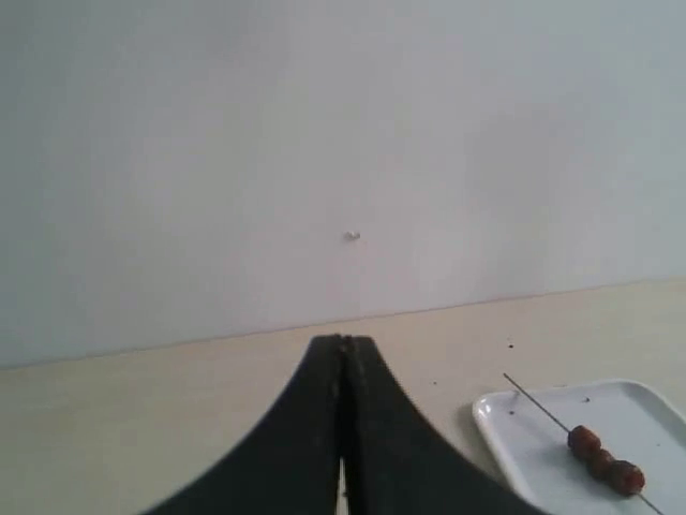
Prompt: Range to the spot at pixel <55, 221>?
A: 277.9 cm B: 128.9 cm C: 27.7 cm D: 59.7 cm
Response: D

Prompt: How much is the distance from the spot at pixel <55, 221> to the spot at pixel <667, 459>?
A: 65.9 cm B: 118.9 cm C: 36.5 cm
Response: A

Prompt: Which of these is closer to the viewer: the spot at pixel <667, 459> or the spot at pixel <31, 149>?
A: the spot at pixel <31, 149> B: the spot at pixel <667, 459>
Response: B

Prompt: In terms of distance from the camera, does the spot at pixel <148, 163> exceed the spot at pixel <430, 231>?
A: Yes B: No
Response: B

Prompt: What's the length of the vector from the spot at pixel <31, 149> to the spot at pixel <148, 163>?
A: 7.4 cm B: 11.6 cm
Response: B

